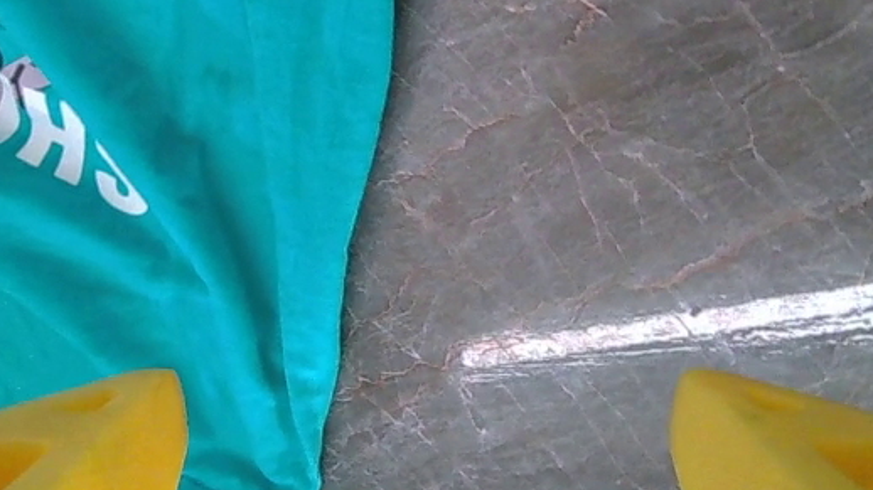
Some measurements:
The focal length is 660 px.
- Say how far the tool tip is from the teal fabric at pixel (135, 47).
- approx 6.3 in
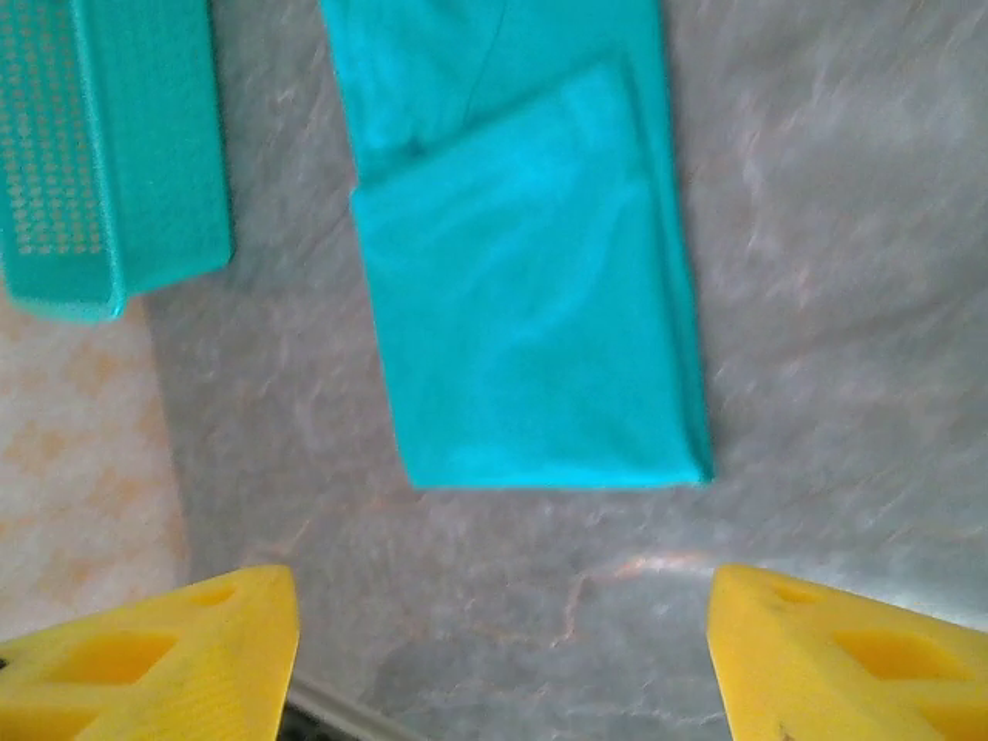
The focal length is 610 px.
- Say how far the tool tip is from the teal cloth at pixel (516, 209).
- approx 9.2 in
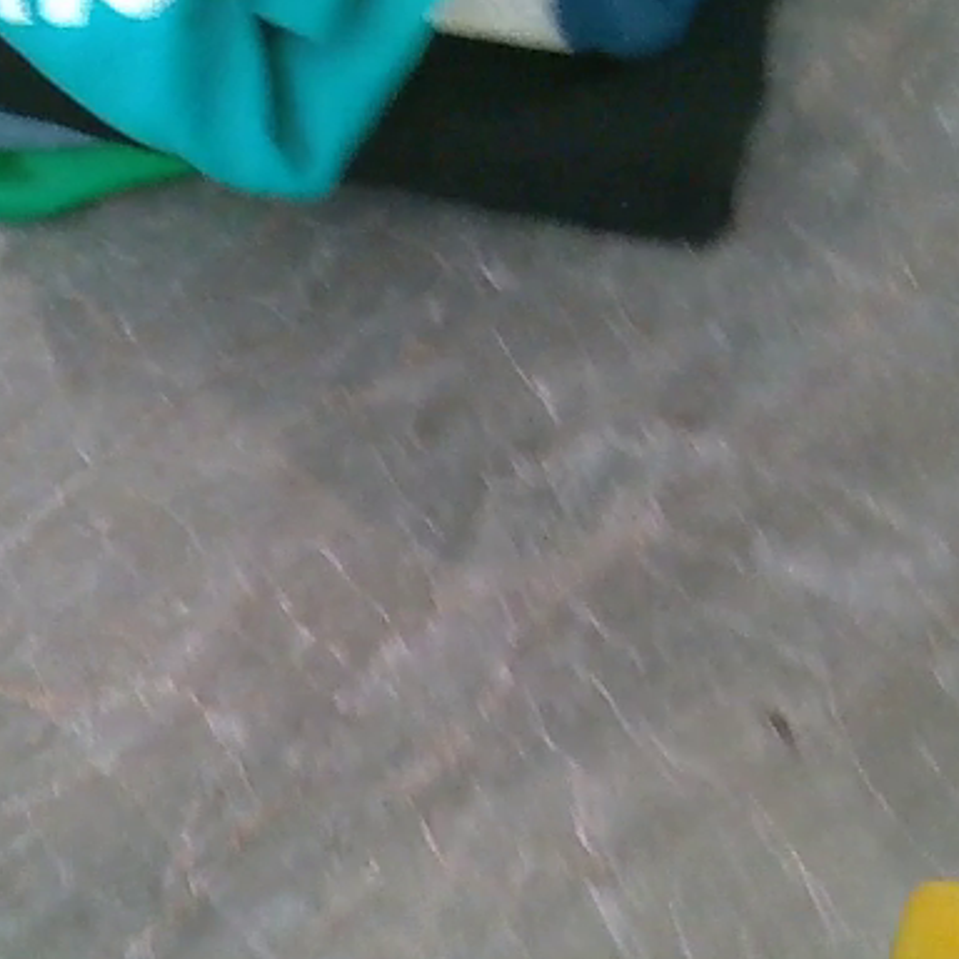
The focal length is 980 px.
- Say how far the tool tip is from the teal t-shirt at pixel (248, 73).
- approx 5.6 in
